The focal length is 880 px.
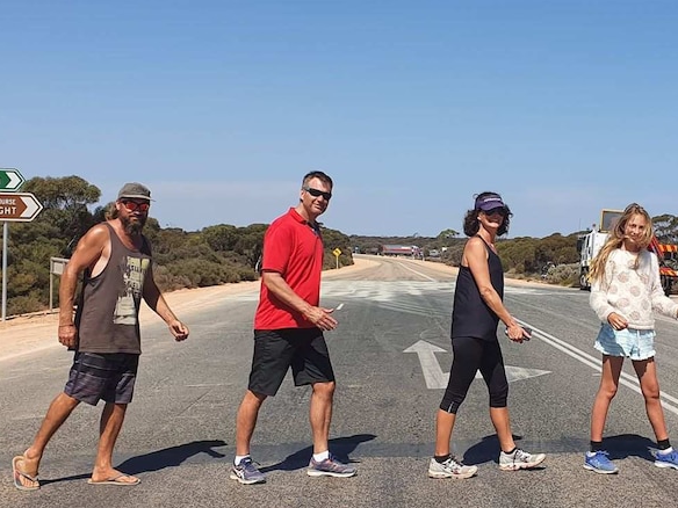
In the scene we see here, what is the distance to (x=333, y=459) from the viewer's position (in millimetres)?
6185

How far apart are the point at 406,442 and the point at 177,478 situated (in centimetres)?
192

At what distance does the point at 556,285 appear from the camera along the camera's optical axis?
1867 inches

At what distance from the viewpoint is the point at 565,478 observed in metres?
5.86

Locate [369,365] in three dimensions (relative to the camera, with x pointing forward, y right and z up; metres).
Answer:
(11.59, 0.41, -1.48)

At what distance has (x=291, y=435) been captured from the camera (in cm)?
735

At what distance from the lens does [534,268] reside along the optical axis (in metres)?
73.6

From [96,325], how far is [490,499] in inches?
107

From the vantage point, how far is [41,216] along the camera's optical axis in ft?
131

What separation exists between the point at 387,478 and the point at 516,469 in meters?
0.91

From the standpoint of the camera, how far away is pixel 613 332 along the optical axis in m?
6.10

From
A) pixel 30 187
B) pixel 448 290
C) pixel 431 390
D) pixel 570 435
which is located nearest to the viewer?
pixel 570 435

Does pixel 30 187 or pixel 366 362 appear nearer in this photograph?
pixel 366 362

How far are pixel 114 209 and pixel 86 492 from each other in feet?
6.00

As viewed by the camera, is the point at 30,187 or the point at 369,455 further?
the point at 30,187

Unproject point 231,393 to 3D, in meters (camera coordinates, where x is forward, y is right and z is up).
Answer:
(9.48, -1.14, -1.49)

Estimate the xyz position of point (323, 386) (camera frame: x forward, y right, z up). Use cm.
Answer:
(600, -10, -91)

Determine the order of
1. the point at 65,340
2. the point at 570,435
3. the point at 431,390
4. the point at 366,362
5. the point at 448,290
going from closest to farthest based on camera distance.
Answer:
the point at 65,340 < the point at 570,435 < the point at 431,390 < the point at 366,362 < the point at 448,290

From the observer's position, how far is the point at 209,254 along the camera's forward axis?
193 feet

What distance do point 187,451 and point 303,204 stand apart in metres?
2.21

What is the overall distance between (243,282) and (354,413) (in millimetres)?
42798

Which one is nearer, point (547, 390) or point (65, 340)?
point (65, 340)

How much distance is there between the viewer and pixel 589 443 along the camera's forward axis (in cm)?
687
